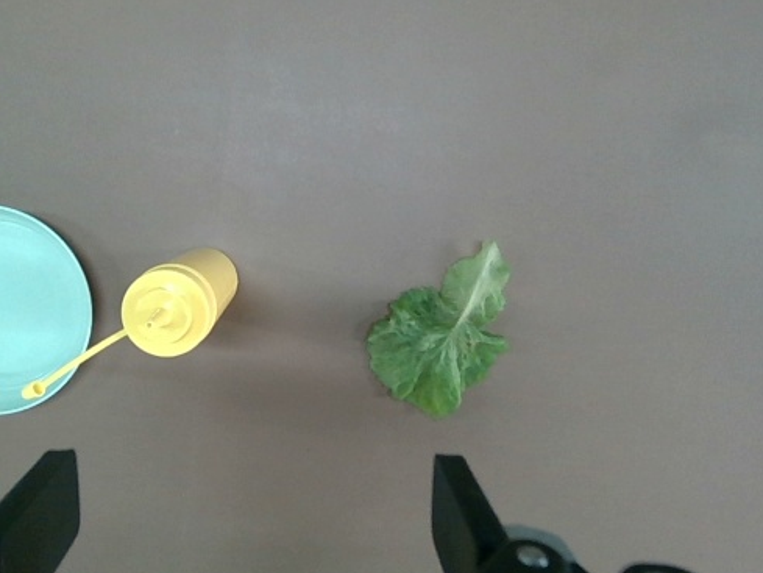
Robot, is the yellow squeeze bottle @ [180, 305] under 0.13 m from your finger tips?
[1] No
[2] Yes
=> [1]
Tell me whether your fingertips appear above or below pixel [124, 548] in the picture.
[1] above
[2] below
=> [1]
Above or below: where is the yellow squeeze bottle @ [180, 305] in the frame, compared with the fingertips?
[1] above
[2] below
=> [1]
